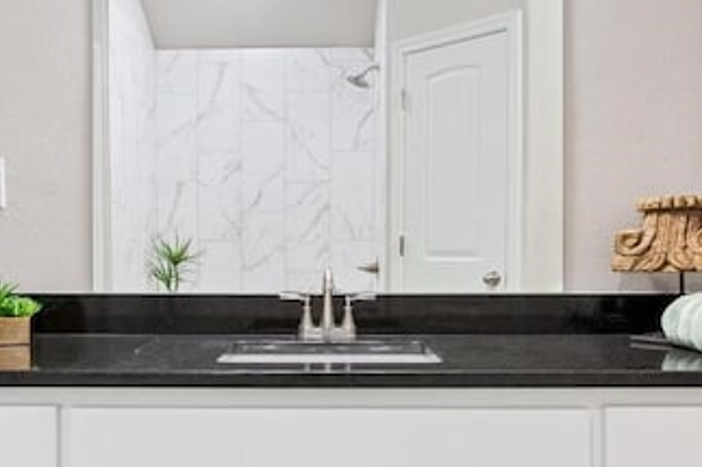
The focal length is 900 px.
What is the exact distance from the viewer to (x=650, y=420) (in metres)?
1.43

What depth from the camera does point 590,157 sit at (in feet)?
6.67

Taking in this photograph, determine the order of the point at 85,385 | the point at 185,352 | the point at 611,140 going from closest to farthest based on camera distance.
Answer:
the point at 85,385, the point at 185,352, the point at 611,140

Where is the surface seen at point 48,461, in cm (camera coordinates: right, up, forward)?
(-48, -36, 141)

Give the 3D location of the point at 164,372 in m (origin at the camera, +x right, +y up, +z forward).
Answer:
(-0.30, -0.22, 1.42)

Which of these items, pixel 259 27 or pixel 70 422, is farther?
pixel 259 27

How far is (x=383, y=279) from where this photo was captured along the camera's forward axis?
2016 millimetres

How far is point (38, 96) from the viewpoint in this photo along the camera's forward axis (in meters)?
2.01

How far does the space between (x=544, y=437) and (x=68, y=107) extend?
1270 mm

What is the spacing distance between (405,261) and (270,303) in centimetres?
32

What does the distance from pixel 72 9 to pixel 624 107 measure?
4.14 feet

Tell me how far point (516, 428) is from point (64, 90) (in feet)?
4.12

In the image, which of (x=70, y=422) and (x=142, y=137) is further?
(x=142, y=137)

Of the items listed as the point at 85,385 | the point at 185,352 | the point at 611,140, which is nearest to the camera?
the point at 85,385

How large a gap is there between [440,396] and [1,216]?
1142mm

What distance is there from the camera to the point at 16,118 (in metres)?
2.01

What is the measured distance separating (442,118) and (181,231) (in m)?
0.64

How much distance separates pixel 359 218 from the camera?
2.01 meters

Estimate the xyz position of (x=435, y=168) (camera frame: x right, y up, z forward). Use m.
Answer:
(0.19, 0.15, 2.01)

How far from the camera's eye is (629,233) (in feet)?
6.33

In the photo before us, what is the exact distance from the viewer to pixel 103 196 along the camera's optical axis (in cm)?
201

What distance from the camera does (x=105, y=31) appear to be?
2012mm

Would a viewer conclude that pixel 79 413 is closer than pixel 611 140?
Yes
